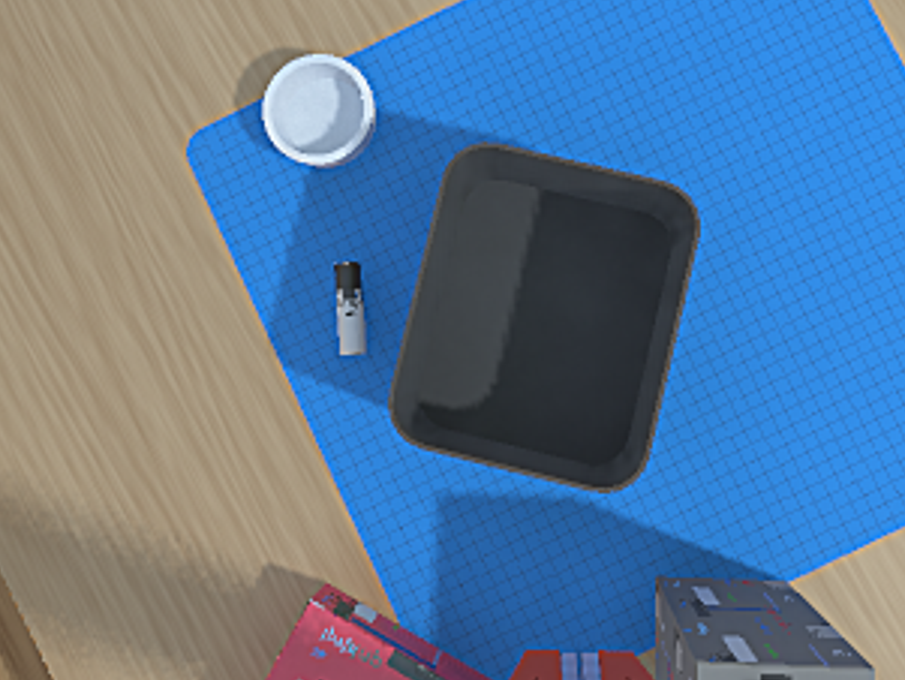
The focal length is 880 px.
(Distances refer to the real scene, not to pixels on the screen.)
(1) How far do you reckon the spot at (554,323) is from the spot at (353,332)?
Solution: 109 millimetres
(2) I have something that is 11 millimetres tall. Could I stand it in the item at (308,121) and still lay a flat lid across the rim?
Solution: yes
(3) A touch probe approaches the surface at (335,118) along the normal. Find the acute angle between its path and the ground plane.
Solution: 90 degrees
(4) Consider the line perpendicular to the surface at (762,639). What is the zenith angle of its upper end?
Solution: 90 degrees
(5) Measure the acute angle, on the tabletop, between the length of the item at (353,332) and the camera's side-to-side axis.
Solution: 85 degrees
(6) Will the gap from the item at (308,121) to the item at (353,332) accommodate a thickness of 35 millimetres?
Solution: yes
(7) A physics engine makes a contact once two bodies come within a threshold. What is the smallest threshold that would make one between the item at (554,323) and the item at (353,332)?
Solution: 30 millimetres
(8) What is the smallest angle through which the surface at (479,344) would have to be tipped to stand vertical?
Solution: 90 degrees
